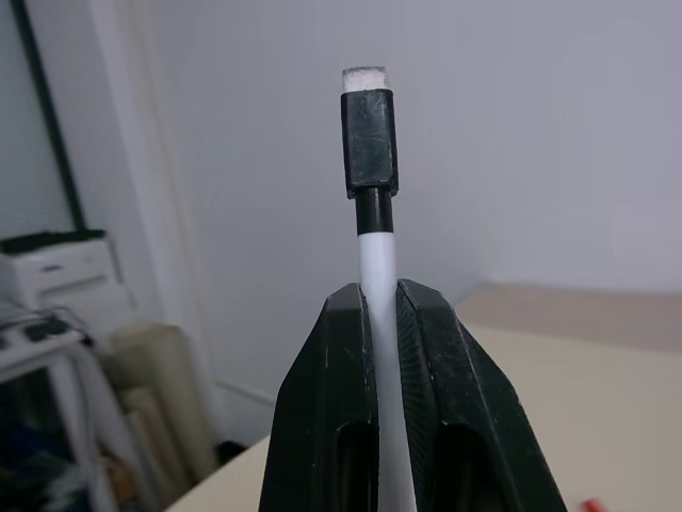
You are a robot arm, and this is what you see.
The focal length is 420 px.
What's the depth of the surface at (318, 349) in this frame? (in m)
Maybe 0.071 m.
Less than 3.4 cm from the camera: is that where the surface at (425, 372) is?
nope
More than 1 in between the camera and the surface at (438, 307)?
yep
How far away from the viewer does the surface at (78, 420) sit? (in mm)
Around 920 mm.
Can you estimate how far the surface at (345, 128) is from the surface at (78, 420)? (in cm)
My estimate is 107.7 cm.
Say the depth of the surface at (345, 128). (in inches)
Roughly 4.1 in from the viewpoint.
